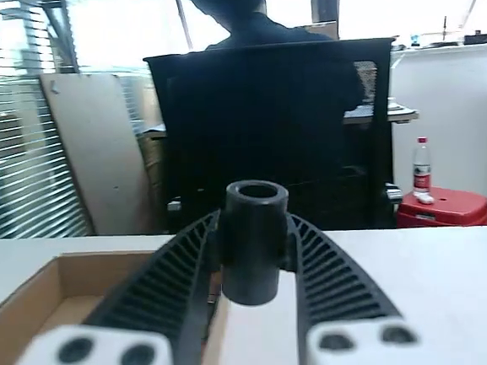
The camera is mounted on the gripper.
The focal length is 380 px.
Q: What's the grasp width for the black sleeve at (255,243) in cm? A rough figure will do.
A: Around 2cm
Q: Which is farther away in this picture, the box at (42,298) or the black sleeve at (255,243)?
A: The box
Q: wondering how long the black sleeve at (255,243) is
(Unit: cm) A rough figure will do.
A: Around 4cm
